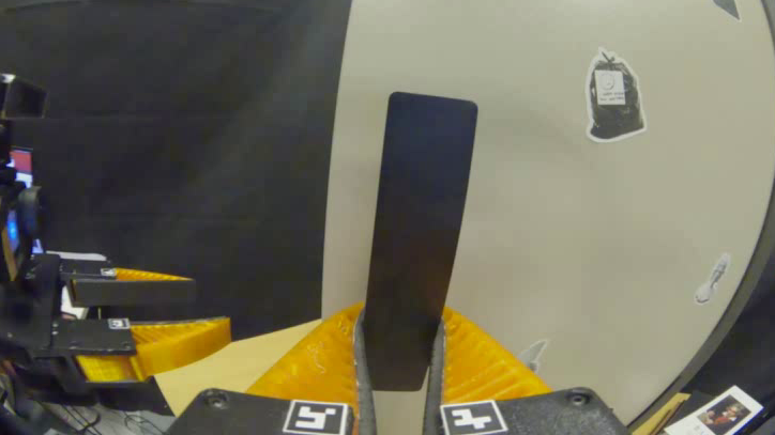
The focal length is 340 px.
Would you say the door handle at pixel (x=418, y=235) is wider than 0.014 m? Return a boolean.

True

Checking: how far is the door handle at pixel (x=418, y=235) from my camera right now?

116 mm.

